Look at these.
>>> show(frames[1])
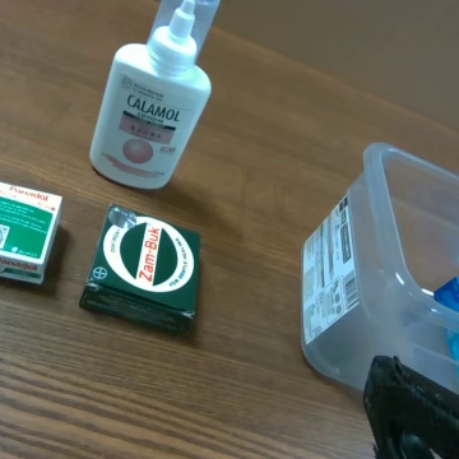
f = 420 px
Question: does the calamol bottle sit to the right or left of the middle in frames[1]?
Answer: left

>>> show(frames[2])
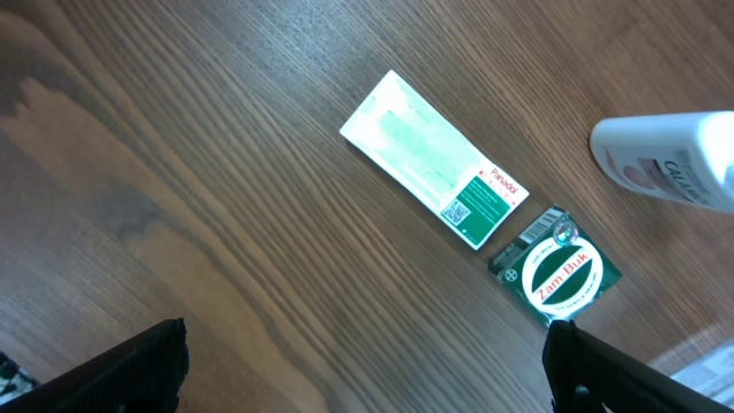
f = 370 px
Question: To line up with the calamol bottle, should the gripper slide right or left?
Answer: right

